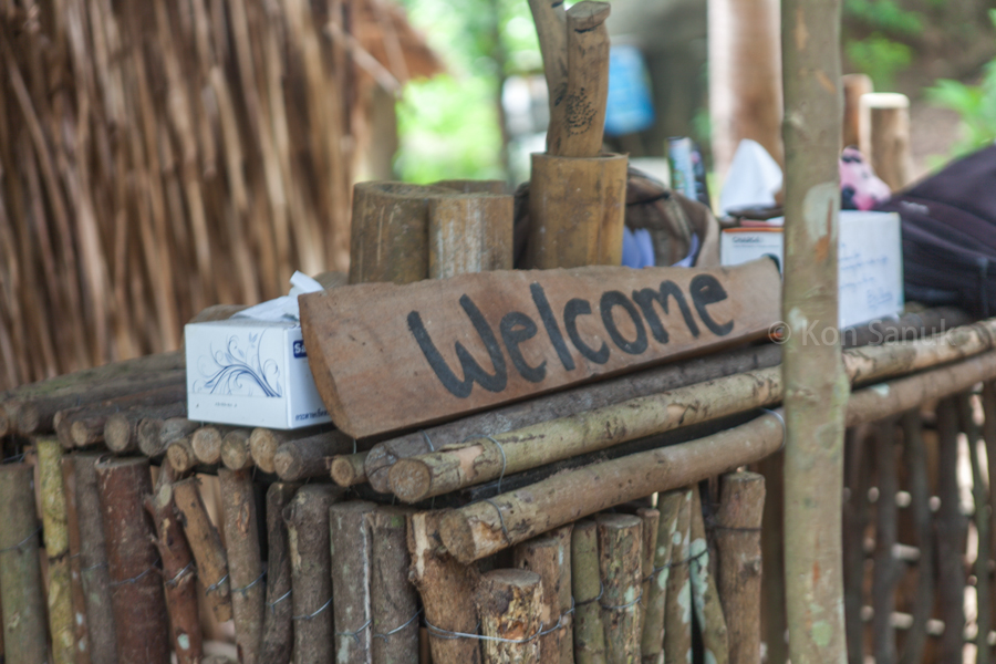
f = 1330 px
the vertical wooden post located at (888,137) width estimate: 9 centimetres
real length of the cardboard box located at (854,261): 23 centimetres
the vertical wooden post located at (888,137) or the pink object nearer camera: the pink object
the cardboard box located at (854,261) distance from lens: 163 centimetres
